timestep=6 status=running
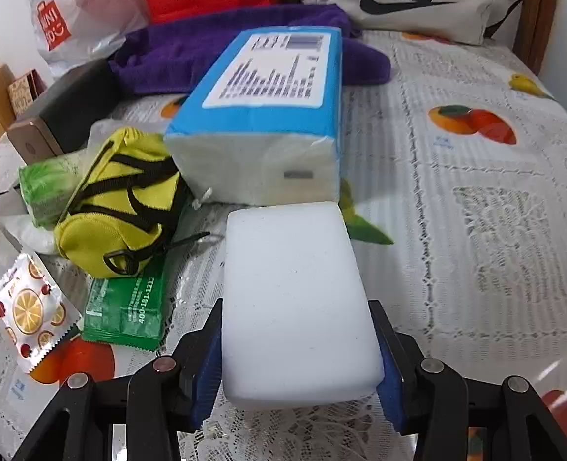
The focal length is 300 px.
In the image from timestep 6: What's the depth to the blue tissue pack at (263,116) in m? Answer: 0.139m
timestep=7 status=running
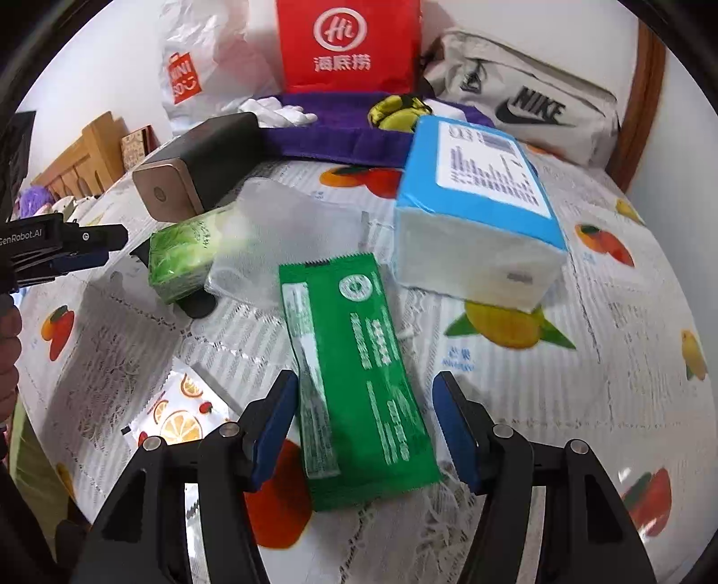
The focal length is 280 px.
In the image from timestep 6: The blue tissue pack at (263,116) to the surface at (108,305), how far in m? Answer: 0.129m
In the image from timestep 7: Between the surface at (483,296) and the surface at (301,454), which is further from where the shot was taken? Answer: the surface at (483,296)
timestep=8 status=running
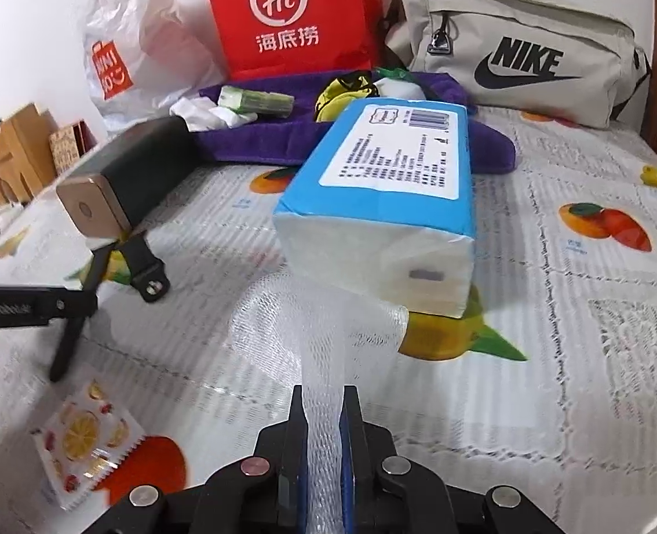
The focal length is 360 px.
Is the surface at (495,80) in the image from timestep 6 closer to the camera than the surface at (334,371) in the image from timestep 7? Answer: no
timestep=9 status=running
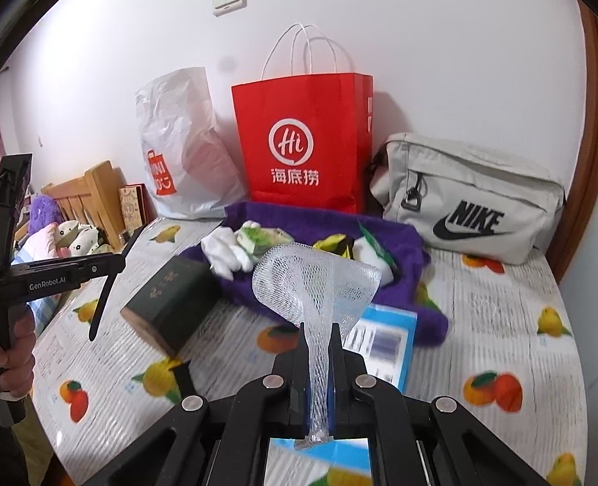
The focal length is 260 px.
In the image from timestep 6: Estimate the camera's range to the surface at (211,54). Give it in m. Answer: 0.253m
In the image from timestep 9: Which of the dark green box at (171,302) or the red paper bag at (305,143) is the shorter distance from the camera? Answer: the dark green box
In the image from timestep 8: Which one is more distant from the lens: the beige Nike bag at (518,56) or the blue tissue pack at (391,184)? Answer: the beige Nike bag
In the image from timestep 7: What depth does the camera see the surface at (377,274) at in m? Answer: 0.151m
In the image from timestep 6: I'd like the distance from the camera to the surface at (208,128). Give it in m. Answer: 0.140m
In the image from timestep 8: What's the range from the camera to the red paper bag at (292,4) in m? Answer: 0.392m
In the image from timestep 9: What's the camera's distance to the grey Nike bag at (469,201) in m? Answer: 0.334m
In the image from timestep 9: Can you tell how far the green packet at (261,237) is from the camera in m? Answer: 0.386m
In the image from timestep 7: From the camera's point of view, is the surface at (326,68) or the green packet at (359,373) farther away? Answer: the surface at (326,68)
